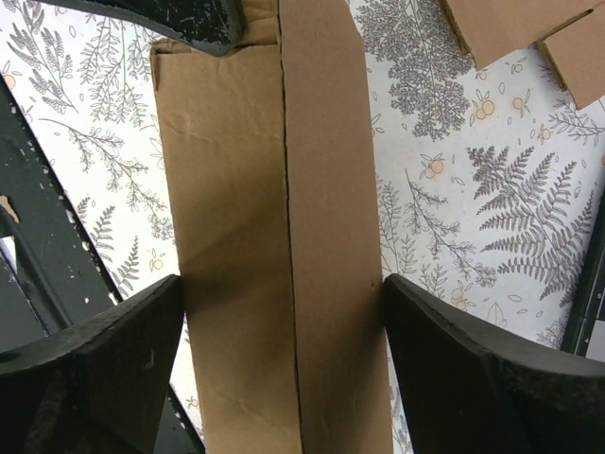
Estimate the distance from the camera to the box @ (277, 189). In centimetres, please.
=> 12.1 cm
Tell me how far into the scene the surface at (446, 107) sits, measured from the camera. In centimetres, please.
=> 32.1 cm
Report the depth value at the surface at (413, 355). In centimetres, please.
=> 11.4 cm
